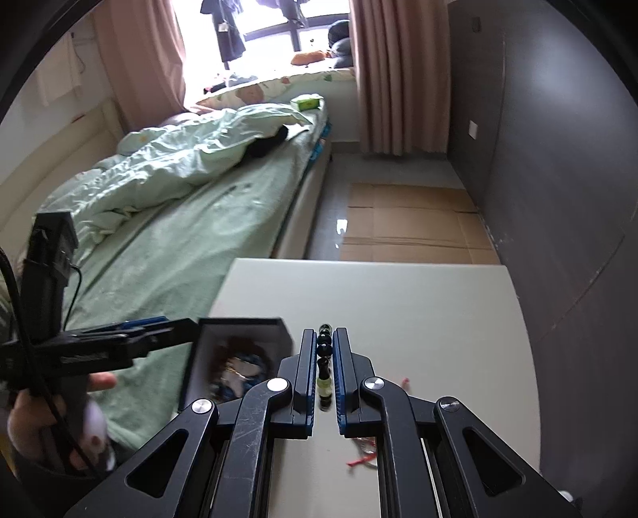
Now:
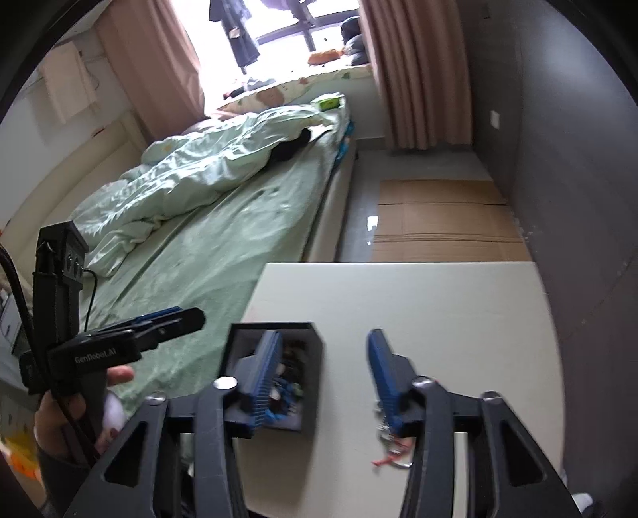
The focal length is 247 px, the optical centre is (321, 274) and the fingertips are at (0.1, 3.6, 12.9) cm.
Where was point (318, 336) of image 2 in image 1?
[288, 333]
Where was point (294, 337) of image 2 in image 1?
[262, 333]
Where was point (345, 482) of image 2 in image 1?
[319, 483]
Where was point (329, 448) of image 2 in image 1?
[299, 448]
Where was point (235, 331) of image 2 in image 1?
[202, 326]
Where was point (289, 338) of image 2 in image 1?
[258, 335]
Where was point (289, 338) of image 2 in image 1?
[258, 334]
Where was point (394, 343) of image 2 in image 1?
[356, 342]
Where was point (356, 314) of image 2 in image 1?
[325, 312]
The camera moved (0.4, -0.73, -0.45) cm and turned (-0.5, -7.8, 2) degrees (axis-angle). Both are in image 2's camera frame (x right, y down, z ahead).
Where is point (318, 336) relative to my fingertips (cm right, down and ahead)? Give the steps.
In image 1: (288, 333)
Lens distortion: small
Without the rotation = (288, 333) rotated by (0.5, 7.8, -2) degrees = (324, 331)
Parallax in x = 324 - 318 = 6 px, too small to triangulate
Depth by eye ~ 26.9 cm
Right of the camera ~ -0.4 cm
Down from the camera ~ 7.0 cm
Offset = (right, down, depth) - fingertips = (-0.4, 7.0, 26.9) - (0.1, 3.6, 12.9) = (-0.5, 3.4, 14.0) cm
Between the fingers? no
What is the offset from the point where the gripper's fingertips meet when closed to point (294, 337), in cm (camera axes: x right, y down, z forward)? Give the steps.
In image 1: (262, 333)
Lens distortion: small
Without the rotation = (262, 333) rotated by (0.5, 7.8, -2) degrees = (299, 331)
Parallax in y = 331 - 337 = -6 px, too small to triangulate
Depth by eye ~ 28.0 cm
Right of the camera ~ -3.2 cm
Down from the camera ~ 7.4 cm
Offset = (right, down, depth) - fingertips = (-3.2, 7.4, 28.0) - (0.1, 3.6, 12.9) = (-3.3, 3.8, 15.1) cm
Between the fingers? no
